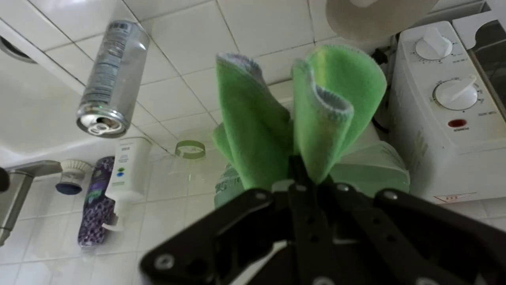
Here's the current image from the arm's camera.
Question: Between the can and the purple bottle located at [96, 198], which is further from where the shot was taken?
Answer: The purple bottle

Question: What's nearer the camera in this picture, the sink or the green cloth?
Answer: The green cloth

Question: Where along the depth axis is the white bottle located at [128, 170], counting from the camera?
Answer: Approx. 61.2 cm

